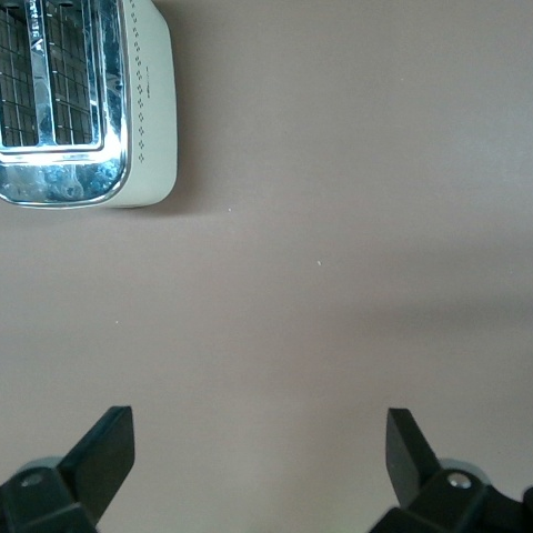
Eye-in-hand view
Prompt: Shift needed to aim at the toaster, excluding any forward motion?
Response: 20.3 centimeters left and 22.8 centimeters up in the end effector's frame.

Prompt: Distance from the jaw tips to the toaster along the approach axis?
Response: Still 27.5 centimeters.

